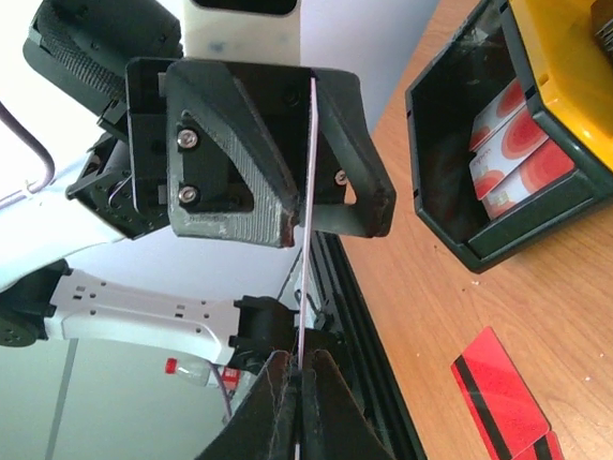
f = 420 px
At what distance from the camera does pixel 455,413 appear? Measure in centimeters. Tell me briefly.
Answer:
Pixel 455,413 has a depth from the camera of 33.9 cm.
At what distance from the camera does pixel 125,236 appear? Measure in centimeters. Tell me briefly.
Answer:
Pixel 125,236 lies at roughly 31.3 cm from the camera.
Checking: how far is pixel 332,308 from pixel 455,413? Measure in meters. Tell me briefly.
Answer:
Between pixel 332,308 and pixel 455,413, the distance is 0.272 m.
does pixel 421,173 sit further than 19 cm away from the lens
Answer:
Yes.
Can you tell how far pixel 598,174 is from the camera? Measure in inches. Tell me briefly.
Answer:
From the viewpoint of this photo, pixel 598,174 is 9.2 in away.
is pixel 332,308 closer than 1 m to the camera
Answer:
Yes.
